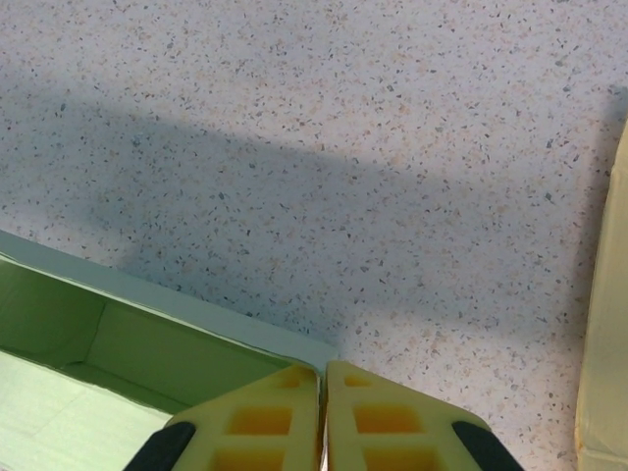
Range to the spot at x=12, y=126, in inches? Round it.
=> 10 in
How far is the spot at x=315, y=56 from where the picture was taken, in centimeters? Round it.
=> 25 cm
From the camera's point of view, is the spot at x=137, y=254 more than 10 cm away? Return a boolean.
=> true
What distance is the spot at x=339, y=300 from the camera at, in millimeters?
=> 216 mm
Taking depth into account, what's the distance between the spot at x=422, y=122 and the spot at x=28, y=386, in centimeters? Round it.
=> 22 cm
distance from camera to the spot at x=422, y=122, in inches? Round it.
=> 9 in
